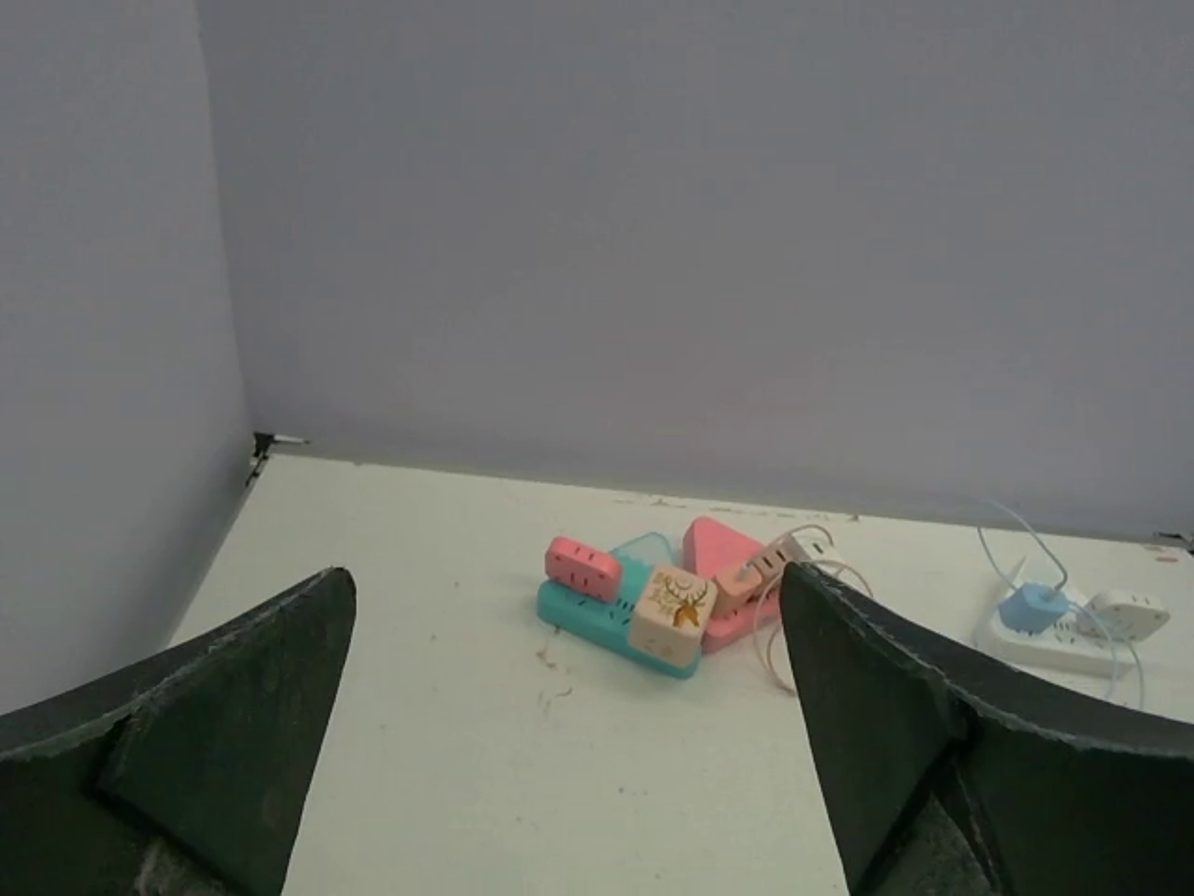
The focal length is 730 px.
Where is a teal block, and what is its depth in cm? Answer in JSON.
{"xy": [603, 624], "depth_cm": 61.8}
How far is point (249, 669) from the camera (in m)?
0.10
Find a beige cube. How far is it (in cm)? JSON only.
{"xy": [674, 607], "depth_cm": 56.8}
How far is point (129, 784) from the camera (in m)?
0.07
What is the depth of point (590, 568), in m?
0.59
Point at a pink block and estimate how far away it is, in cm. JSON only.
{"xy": [573, 564], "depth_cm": 60.3}
